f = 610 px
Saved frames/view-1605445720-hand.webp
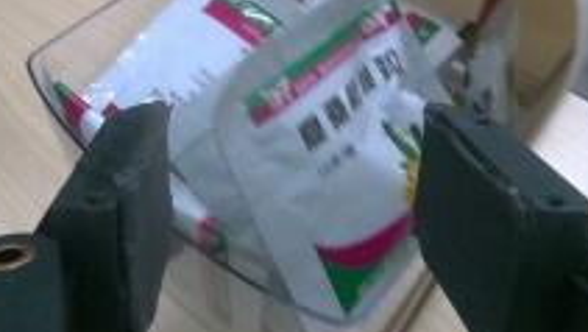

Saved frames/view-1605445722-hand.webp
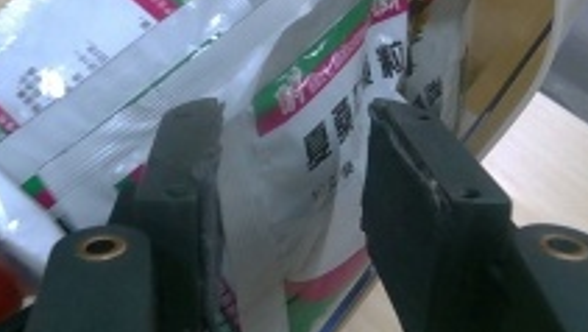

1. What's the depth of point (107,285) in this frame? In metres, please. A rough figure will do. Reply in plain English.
Roughly 0.06 m from the viewpoint.
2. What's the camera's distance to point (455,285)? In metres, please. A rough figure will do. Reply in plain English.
Maybe 0.08 m.
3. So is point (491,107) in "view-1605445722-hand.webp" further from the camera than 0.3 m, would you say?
No.
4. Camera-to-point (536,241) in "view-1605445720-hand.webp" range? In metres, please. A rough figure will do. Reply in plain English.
Maybe 0.07 m.
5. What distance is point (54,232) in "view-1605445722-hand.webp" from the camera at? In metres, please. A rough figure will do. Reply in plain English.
I'd estimate 0.10 m.
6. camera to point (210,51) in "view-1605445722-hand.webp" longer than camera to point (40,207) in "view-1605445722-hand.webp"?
Yes.
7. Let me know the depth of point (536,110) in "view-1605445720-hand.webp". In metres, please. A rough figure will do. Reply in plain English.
0.18 m, roughly.
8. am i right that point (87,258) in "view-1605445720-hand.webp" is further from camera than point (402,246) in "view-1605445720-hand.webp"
No.
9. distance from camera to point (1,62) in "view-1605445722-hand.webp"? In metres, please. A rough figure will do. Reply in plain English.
0.15 m.
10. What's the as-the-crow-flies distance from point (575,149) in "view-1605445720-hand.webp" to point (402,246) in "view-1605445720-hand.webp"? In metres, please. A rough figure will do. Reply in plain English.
Looks like 0.31 m.
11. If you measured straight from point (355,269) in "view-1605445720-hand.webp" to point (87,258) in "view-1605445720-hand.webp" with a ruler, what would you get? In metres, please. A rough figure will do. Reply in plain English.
Roughly 0.09 m in a straight line.
